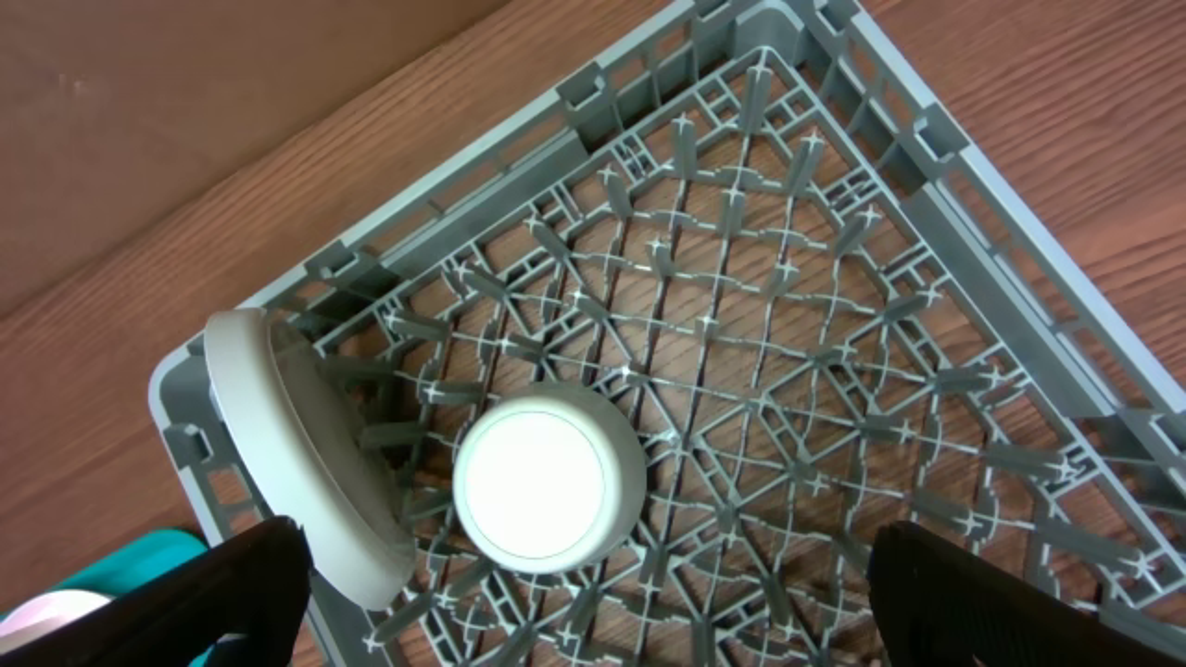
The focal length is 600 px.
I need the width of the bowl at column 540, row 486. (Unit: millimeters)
114 mm
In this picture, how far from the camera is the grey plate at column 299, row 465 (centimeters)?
25.8 cm
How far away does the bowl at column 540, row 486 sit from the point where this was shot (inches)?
13.3 in
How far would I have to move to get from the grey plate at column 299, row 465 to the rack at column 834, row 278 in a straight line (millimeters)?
340 mm
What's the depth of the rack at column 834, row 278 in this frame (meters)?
0.406 m
